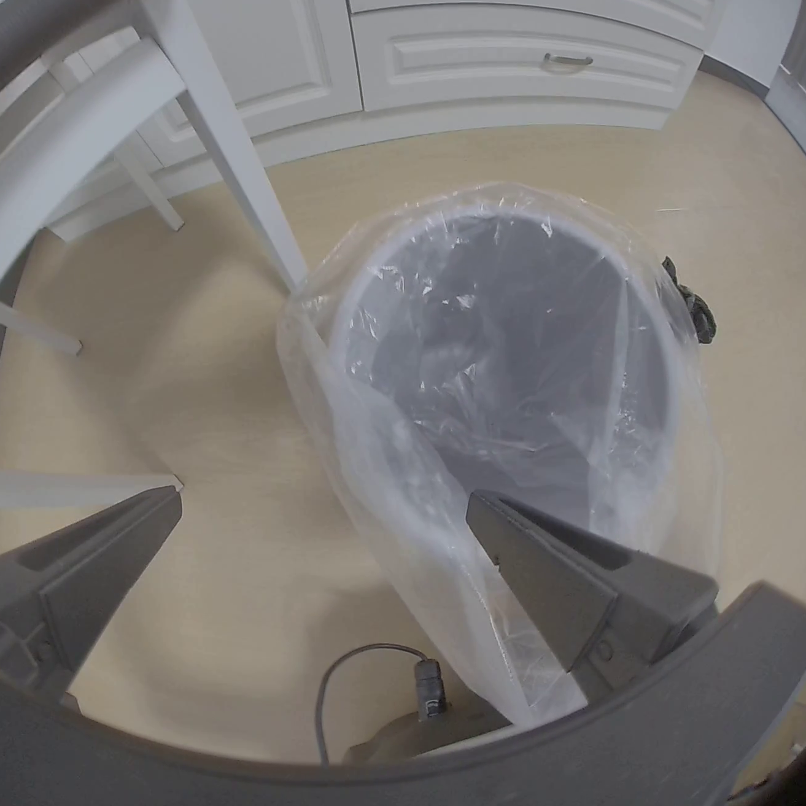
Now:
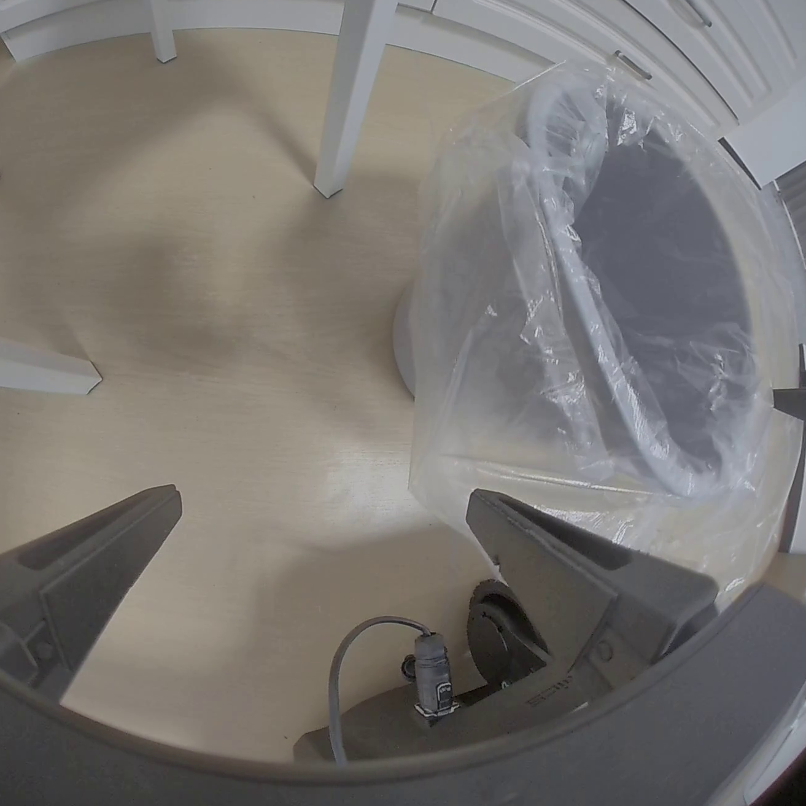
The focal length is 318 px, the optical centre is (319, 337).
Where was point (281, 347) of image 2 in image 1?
[300, 445]
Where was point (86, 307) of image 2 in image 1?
[165, 436]
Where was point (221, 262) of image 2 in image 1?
[249, 390]
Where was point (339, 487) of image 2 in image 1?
[359, 545]
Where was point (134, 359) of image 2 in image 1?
[203, 468]
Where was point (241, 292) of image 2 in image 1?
[266, 409]
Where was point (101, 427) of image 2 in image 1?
[187, 517]
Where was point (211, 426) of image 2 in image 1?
[260, 509]
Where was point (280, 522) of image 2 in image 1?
[317, 575]
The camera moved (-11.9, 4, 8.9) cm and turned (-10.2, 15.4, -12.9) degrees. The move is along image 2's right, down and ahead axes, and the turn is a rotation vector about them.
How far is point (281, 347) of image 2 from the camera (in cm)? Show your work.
Same point in image 1: (300, 445)
Lens distortion: small
Corrected for the turn = (300, 445) rotated by (10.2, -15.4, 12.9) degrees = (196, 373)
Shift in x = 196 - 281 = -85 px
Pixels from centre = 196 - 319 = -123 px
Depth = (focal length × move right - pixels from centre × move ahead) / shift = (318 × (-11.9) - (-123) × 8.9) / (-85) = (-3784.2 - (-1094.7)) / (-85) = -2689.5 / (-85) = 31.6 cm
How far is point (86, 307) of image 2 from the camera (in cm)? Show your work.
Same point in image 1: (165, 436)
Lens distortion: too large to triangulate
Depth by eye ≈ 29.1 cm
